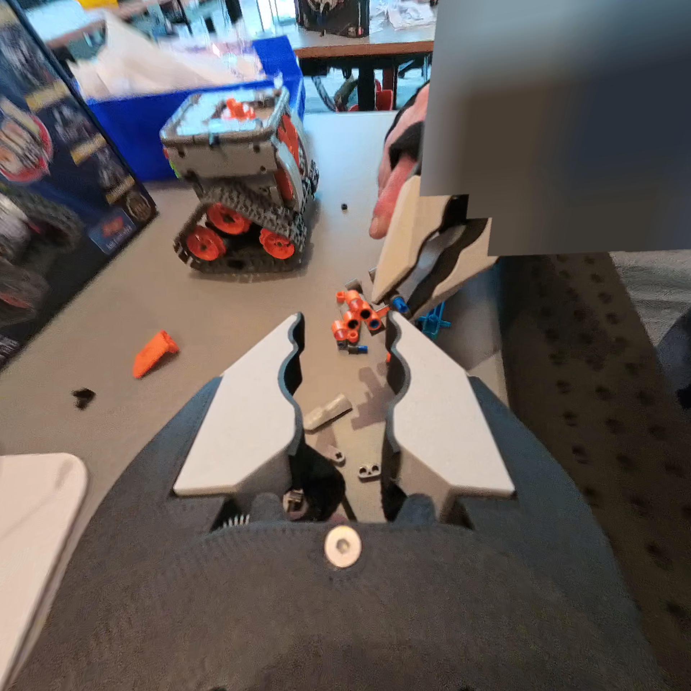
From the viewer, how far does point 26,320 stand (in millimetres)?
268

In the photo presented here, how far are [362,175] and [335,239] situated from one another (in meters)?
0.14

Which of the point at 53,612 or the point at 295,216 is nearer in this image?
the point at 53,612

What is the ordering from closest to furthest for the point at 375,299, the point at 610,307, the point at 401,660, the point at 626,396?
1. the point at 401,660
2. the point at 375,299
3. the point at 626,396
4. the point at 610,307

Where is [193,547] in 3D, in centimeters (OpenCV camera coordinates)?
(-2.6, 3.4, 4.9)

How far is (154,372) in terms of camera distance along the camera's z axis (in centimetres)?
24.5

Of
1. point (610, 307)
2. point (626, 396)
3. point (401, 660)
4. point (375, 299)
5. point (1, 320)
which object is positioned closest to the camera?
point (401, 660)

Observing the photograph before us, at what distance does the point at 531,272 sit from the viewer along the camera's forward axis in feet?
0.81

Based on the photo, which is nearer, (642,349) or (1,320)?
(642,349)

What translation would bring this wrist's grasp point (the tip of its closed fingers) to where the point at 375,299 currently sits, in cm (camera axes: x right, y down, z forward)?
(1.6, -0.9, 0.4)

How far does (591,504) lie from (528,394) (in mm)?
66

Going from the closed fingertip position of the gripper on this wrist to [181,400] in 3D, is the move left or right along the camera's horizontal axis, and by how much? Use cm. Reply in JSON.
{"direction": "left", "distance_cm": 13.0}

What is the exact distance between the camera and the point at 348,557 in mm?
51

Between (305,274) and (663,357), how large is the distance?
0.32 m

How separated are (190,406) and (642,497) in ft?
0.73

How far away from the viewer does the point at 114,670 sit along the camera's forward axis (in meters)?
0.04

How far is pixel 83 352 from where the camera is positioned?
0.863 feet

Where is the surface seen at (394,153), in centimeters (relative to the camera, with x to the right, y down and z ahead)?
(2.9, -11.5, 17.3)

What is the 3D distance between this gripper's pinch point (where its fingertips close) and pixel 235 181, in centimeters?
19.8

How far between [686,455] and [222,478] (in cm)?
24.3

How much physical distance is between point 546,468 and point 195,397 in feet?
0.30

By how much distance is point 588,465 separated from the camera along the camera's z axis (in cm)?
16.4

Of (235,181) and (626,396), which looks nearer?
(626,396)

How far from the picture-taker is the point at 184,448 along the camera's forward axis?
70 mm

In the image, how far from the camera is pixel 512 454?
0.07 metres

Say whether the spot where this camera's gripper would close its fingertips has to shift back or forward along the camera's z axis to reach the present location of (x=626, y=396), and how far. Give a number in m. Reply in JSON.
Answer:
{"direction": "forward", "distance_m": 0.032}

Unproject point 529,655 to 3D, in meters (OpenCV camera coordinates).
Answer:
(0.024, 0.041, 0.038)
